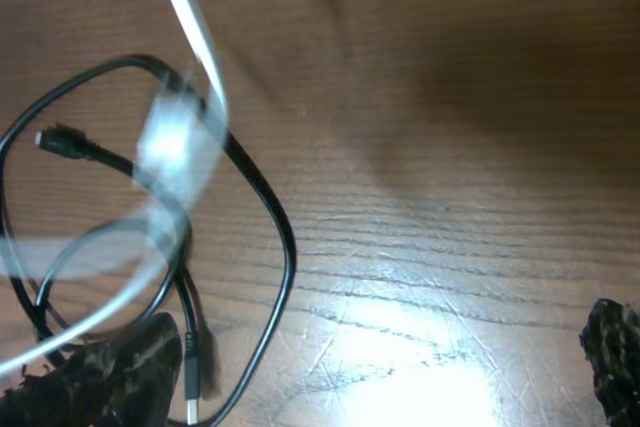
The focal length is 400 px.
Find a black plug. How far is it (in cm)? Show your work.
Location: (61, 140)
Edge pixels: (61, 156), (70, 127)
Apparent size = √((70 − 61)² + (156 − 127)²) = 30 px
True size ≈ 1.6 cm
Distance from the camera = focal length × true size ÷ apparent size = 400 × 1.6 ÷ 30 = 21.3 cm
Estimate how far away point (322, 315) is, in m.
0.185
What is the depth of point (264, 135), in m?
0.183
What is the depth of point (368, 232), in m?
0.176
